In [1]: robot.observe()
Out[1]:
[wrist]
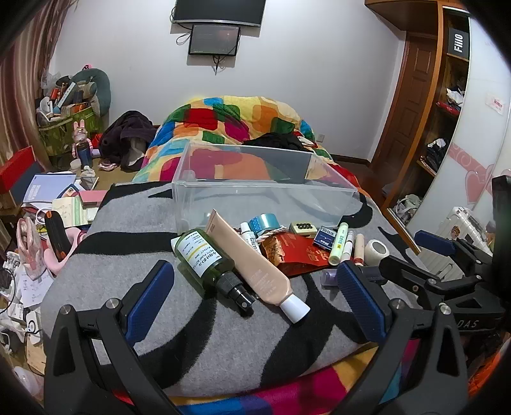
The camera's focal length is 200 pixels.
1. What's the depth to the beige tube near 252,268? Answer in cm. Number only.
18.7
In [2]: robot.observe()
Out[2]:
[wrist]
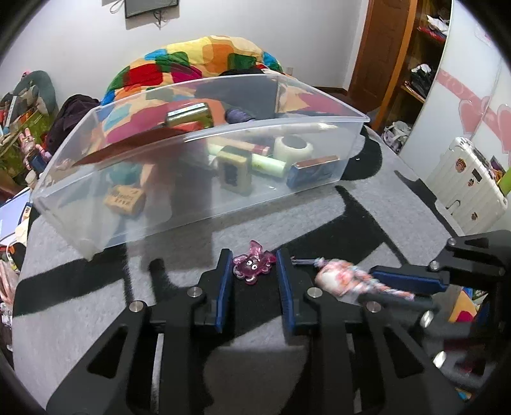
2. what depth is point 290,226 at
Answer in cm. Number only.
14.8
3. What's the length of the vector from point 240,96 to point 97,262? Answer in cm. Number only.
24.8
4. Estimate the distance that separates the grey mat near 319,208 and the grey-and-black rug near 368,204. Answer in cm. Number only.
5.5
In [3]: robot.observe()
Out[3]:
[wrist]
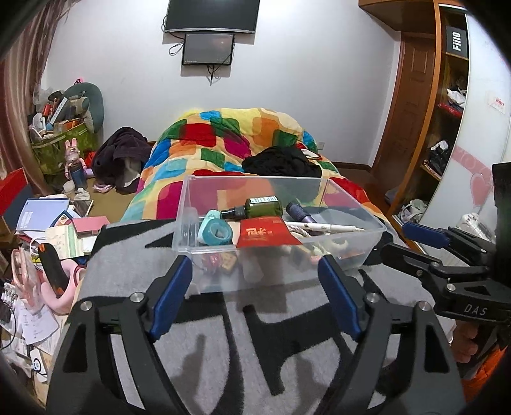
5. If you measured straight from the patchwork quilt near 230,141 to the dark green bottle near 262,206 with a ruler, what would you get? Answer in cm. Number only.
60.8
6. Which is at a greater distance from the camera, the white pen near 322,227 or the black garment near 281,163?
black garment
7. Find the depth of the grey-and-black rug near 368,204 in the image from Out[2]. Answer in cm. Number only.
16.9
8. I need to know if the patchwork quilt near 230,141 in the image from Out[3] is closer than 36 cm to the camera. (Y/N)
N
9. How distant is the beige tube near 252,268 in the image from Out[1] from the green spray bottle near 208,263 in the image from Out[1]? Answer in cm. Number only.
4.5
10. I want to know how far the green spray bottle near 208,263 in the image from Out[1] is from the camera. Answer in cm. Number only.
16.7
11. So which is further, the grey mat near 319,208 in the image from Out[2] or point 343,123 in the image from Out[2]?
grey mat near 319,208 in the image from Out[2]
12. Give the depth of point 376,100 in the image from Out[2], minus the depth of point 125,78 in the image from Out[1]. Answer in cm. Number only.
44.2
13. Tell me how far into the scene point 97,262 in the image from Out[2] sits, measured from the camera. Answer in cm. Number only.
11.4
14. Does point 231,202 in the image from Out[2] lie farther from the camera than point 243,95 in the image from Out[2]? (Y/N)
N
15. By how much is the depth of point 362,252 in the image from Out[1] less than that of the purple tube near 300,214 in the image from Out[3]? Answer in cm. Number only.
8.1
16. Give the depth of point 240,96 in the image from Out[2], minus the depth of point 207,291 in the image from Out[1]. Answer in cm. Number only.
5.1
